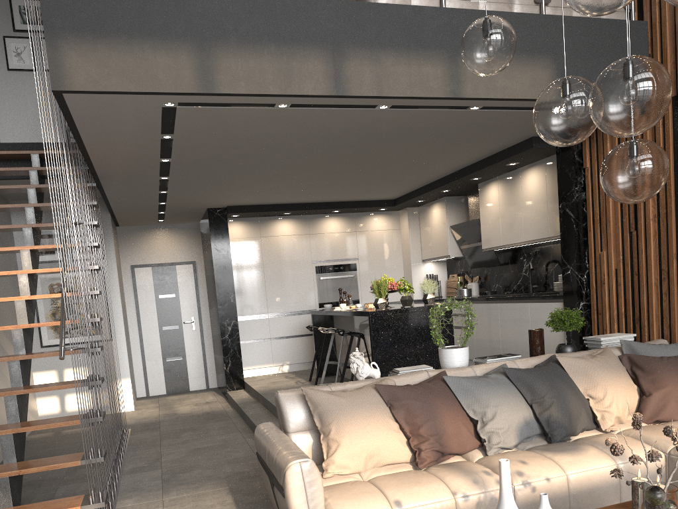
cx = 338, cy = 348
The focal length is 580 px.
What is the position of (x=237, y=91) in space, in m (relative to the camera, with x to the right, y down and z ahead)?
(-0.63, -1.60, 3.61)

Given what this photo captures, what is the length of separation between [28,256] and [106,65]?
2.28 metres

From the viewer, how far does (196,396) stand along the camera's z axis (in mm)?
8668

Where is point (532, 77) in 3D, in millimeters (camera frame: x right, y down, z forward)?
(1416, -1980, 4238)

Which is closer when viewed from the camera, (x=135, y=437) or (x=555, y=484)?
(x=555, y=484)

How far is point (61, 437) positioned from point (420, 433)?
4957 mm

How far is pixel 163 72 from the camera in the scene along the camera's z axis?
348cm

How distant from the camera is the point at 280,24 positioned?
3662 millimetres

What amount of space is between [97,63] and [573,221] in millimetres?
4122

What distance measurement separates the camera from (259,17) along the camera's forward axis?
11.9 feet

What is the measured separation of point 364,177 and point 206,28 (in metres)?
3.34

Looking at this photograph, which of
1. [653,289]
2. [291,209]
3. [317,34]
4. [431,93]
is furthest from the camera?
[291,209]

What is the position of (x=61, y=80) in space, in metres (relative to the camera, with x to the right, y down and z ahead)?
(-1.59, -1.53, 3.31)

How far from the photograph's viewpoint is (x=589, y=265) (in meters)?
5.40

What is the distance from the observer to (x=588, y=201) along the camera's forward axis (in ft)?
17.5

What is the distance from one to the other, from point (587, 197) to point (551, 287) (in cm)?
155

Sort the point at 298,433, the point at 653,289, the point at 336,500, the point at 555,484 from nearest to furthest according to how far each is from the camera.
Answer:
the point at 336,500
the point at 555,484
the point at 298,433
the point at 653,289

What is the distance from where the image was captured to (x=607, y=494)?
10.0ft

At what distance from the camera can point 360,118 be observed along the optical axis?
4.36 metres

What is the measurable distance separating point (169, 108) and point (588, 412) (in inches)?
130

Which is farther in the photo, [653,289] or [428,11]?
[653,289]

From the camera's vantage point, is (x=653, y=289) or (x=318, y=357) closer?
(x=653, y=289)

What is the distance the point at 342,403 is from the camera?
3239 mm
